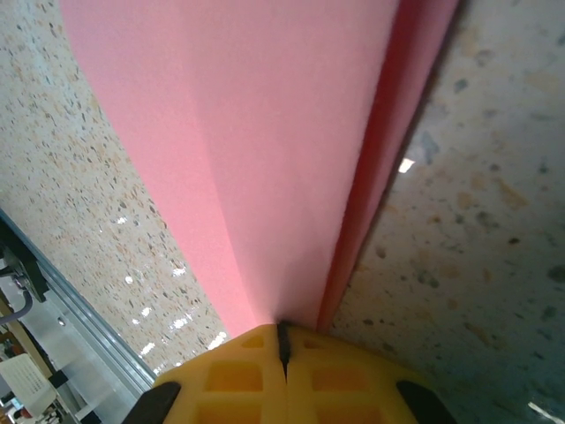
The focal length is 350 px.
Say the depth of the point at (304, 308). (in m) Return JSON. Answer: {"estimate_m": 0.08}
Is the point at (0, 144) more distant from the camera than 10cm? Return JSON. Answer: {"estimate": true}
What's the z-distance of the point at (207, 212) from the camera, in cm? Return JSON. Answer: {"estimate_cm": 9}
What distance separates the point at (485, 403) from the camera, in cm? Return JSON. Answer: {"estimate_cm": 6}
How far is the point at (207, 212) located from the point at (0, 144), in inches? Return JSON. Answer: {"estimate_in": 7}
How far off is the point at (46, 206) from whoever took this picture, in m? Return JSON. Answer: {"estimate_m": 0.19}
